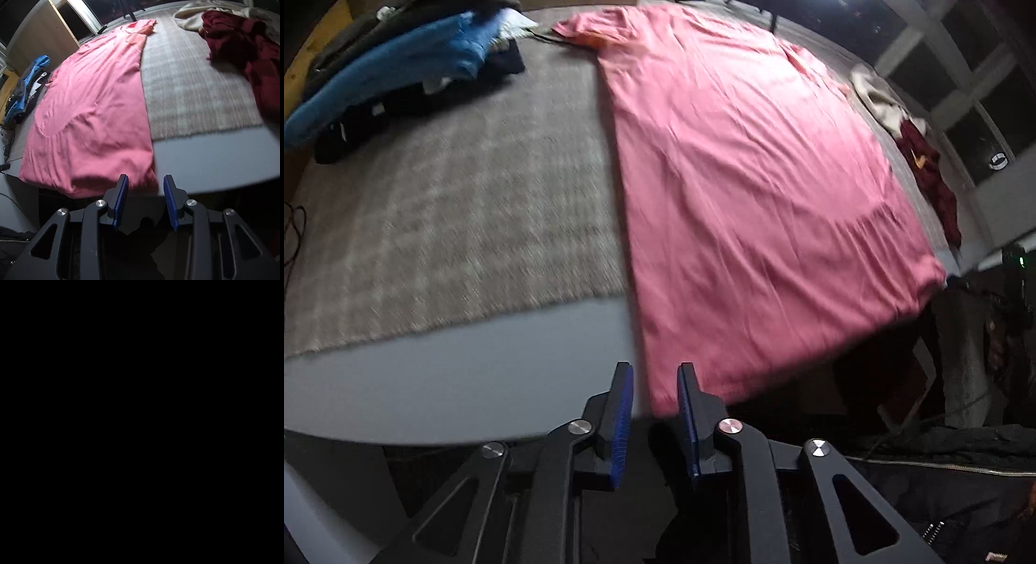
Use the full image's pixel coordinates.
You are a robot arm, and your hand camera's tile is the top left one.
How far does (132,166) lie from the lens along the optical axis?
0.153 meters

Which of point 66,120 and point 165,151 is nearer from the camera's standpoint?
point 165,151

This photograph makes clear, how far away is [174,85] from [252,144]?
0.129 m

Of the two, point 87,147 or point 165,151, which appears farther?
point 87,147

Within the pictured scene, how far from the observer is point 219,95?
14.1cm

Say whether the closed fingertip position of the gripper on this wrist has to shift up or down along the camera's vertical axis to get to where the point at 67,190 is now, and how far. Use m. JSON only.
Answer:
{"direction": "down", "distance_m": 0.049}

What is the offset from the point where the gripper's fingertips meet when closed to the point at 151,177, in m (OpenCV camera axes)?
(0.006, 0.001, 0.012)

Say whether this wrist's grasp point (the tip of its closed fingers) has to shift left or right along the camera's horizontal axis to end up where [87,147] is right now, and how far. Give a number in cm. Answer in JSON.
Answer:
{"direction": "left", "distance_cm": 8.7}

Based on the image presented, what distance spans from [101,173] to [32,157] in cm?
28.8

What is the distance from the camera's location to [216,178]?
0.371ft

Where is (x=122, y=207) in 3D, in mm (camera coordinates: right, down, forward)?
(-13, 47, 84)

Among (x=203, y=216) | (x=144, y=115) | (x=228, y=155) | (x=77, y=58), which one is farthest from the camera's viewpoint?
(x=77, y=58)

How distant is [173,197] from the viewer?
83mm

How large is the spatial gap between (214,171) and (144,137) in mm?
89

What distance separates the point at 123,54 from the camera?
0.264 metres

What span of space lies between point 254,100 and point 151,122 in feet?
0.472

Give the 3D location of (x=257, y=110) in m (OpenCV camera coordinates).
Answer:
(0.143, -0.037, 0.113)

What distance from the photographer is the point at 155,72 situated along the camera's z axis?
199mm

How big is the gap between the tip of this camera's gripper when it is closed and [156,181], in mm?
19

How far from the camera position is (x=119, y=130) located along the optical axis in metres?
0.179

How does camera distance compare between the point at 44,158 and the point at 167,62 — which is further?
the point at 44,158

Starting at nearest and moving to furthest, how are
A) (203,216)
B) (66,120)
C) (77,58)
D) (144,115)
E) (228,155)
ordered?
(203,216) → (228,155) → (144,115) → (66,120) → (77,58)

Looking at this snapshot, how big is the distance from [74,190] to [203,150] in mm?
203

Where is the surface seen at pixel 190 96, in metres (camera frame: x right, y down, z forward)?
(0.064, -0.056, 0.157)

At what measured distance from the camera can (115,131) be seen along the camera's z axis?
0.595ft

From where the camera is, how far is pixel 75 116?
23.7 centimetres

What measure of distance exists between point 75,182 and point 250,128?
259 millimetres
